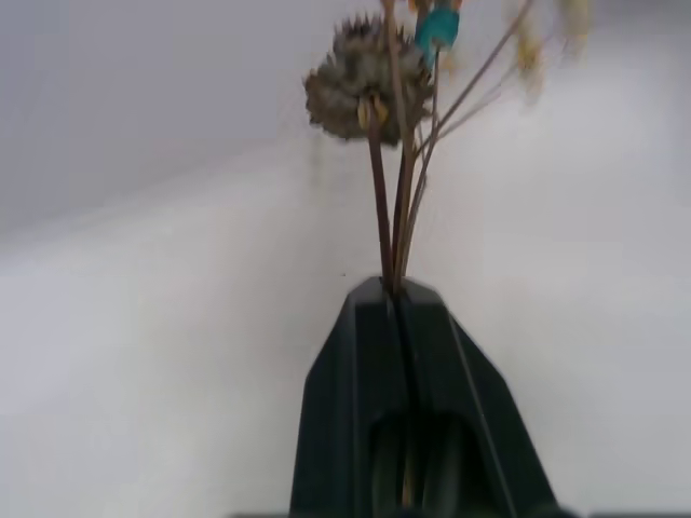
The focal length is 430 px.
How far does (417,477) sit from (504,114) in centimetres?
19.3

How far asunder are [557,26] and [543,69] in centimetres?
3.6

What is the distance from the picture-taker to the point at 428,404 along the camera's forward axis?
0.203 ft

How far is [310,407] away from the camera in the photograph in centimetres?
6.5

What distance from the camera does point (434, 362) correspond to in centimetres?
6.7

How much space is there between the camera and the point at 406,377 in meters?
0.07

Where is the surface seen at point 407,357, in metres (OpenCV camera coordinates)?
(0.010, 0.015, 0.068)

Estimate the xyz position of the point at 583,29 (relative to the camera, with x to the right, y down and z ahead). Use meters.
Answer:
(0.133, -0.130, 0.235)

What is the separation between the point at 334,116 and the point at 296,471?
8.7 centimetres

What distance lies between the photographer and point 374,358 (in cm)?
6.8

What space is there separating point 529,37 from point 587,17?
3.9 cm

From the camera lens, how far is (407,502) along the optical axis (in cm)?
6.6

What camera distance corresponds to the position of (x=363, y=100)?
10.8 cm

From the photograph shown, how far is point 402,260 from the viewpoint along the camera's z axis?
0.09 meters

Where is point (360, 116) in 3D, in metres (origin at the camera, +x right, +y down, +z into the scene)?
(0.004, -0.037, 0.108)

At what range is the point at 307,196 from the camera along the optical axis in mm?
192
